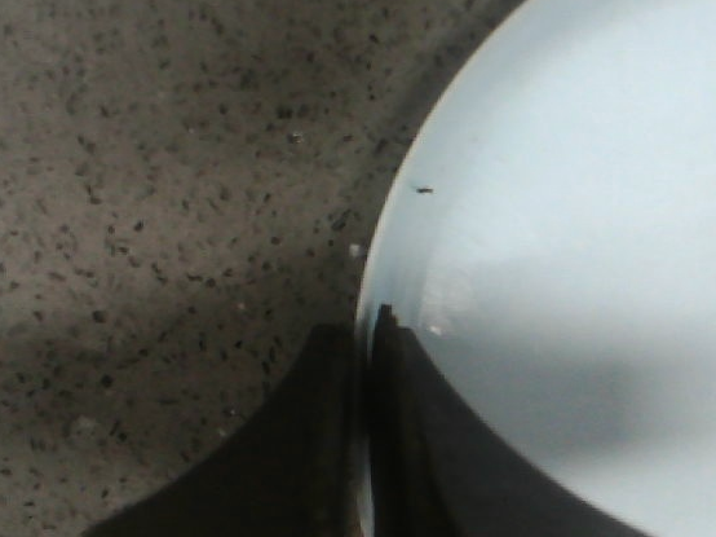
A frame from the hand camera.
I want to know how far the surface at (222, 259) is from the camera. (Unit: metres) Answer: 0.130 m
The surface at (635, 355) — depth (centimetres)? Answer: 14.2 cm
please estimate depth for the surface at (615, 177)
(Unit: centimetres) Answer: 13.9 cm
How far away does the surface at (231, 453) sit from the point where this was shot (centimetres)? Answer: 7.7 cm
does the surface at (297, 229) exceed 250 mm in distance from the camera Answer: No
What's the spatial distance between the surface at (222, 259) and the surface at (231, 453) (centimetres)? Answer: 6.0 cm
